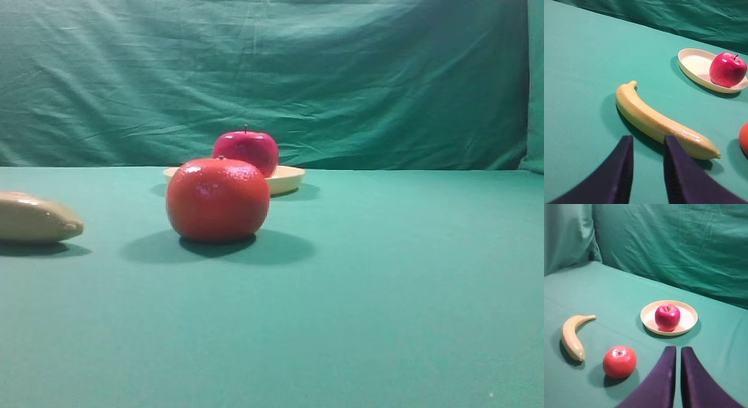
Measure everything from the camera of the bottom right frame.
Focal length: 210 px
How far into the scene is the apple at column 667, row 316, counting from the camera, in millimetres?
It's roughly 602 mm from the lens.

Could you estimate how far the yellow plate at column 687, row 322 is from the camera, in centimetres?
It's about 68.6 cm away.

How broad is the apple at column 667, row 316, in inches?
2.9 in, roughly.

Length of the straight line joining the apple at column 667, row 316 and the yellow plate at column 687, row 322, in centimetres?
approx 10.7 cm

